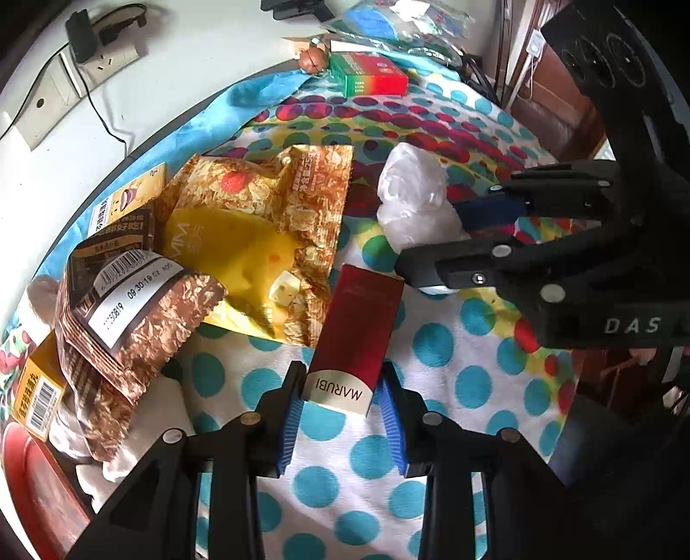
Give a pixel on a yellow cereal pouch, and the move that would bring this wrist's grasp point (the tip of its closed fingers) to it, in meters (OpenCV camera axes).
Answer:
[259,228], offset (-0.042, -0.070, -0.002)

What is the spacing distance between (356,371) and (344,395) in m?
0.011

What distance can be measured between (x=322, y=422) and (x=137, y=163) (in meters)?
0.298

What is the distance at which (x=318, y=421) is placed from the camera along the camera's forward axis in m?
0.126

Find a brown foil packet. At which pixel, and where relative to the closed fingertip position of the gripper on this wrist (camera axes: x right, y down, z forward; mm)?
(130,310), offset (-82, -29, -51)

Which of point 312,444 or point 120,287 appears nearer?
point 120,287

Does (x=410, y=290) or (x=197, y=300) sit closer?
(x=197, y=300)

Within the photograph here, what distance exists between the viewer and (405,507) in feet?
0.352

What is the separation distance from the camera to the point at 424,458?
62 mm

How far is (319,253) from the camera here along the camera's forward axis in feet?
0.471

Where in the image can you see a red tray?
(30,487)

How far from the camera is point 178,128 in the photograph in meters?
0.225

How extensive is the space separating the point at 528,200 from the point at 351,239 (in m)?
0.108

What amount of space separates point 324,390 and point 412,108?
269 mm

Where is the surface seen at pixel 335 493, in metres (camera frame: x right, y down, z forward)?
(-0.003, 0.103, 0.111)

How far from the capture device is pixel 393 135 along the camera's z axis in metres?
0.192

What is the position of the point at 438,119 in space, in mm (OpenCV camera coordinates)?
(97, -177, 207)

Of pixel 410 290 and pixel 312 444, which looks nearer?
pixel 312 444

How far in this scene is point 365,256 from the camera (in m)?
0.150

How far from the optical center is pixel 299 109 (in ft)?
0.680

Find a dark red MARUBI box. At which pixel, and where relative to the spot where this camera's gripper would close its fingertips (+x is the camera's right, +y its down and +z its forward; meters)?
[356, 336], offset (0.007, -0.018, -0.019)
